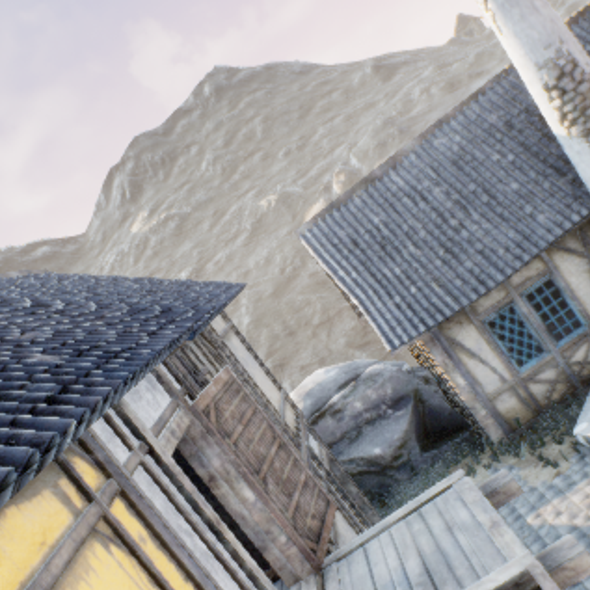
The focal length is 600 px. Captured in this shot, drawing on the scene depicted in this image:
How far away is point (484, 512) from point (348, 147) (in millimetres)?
72147

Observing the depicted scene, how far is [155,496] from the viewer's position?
4.09 metres

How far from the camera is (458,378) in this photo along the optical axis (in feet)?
40.1

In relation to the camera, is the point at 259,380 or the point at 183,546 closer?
the point at 183,546

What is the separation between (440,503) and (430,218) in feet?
26.3

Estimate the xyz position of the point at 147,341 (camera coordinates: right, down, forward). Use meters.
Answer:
(-1.16, 0.38, 4.54)

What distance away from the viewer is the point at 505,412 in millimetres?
12265

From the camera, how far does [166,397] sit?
5.72 metres

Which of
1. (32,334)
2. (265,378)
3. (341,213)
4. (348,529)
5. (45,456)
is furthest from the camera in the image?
(341,213)

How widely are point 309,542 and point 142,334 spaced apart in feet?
9.89

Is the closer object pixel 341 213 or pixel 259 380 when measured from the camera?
pixel 259 380

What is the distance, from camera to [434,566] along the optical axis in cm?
496

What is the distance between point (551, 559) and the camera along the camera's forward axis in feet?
14.6

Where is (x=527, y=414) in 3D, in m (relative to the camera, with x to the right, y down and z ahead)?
(4.64, 2.46, 12.28)

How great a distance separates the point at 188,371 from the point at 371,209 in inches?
304

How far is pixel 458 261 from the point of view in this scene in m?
12.1

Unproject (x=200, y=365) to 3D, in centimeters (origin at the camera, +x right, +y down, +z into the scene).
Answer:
(-127, 96, 771)

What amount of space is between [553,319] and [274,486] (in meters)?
8.07

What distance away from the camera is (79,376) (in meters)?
3.23

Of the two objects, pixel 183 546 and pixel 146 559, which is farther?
pixel 183 546

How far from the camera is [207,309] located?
699cm

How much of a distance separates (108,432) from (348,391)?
1054 cm

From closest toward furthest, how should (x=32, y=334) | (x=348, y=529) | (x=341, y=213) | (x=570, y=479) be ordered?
(x=32, y=334), (x=348, y=529), (x=570, y=479), (x=341, y=213)
